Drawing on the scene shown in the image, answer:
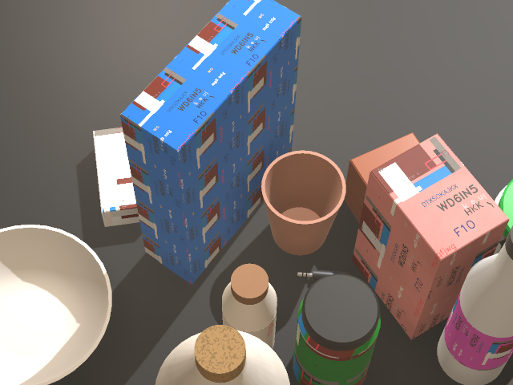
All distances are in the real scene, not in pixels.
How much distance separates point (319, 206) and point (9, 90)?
0.340m

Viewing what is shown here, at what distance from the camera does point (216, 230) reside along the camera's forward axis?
95.2 centimetres

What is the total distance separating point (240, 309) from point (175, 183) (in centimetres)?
11.7

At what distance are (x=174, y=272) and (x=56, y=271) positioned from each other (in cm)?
10.7

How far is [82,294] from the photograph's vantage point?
0.961 metres

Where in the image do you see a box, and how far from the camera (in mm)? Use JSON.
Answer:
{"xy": [424, 233], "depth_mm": 823}

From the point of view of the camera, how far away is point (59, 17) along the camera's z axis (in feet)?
3.702

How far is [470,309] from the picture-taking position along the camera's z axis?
2.713 feet

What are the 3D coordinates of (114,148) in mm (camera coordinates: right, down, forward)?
(-135, -41, 1015)

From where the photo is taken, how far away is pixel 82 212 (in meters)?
1.015

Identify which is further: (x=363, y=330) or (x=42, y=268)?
(x=42, y=268)

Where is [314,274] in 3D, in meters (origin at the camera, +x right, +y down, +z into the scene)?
(0.053, 0.075, 0.975)

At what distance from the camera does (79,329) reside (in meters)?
0.950

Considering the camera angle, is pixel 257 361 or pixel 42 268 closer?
pixel 257 361

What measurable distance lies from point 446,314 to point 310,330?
182 mm

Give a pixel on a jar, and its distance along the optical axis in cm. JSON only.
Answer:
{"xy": [336, 332], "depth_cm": 81.9}

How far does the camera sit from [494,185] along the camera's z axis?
1.034 metres

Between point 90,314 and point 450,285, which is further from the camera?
point 90,314

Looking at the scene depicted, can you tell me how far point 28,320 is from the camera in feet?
3.141
